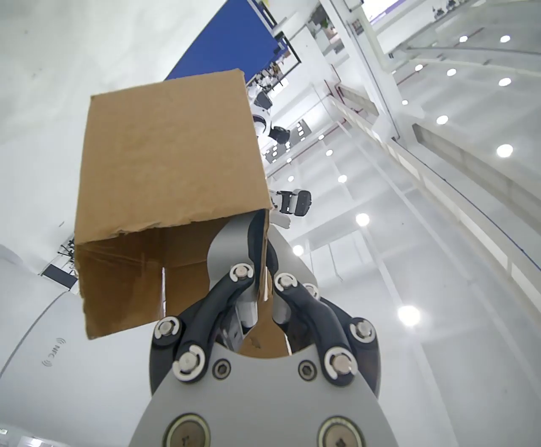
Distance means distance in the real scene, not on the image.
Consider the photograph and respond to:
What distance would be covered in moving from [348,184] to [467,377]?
18.729ft

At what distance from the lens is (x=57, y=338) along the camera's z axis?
0.265 meters

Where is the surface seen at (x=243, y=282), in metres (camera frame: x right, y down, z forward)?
(-0.009, 0.023, 0.088)

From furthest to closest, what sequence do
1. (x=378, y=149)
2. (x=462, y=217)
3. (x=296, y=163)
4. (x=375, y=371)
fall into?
(x=296, y=163) > (x=378, y=149) > (x=462, y=217) > (x=375, y=371)

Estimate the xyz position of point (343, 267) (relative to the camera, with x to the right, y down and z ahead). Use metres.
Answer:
(2.182, 1.057, 5.486)

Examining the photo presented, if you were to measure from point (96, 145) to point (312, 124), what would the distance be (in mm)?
9828

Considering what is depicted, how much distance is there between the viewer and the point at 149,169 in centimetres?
10.9

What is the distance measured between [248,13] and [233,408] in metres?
1.080

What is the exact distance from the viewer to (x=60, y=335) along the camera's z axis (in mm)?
269

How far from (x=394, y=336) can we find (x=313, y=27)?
838.3 cm

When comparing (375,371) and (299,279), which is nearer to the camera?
(375,371)

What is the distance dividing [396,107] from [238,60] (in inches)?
271.92

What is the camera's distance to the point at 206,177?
10.6 centimetres

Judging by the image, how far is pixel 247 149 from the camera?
0.364 feet

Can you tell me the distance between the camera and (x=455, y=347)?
11.120 ft

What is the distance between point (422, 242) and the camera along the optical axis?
15.764 feet

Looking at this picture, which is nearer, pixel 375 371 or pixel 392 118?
pixel 375 371

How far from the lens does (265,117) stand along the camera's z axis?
2.149 metres

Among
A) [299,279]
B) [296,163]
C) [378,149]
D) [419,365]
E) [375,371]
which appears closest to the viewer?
[375,371]

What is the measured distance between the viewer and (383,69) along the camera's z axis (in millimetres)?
5102

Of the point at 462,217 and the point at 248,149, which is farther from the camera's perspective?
the point at 462,217

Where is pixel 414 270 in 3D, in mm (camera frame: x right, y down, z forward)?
(3520, 972, 4584)

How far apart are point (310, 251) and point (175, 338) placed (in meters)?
6.644
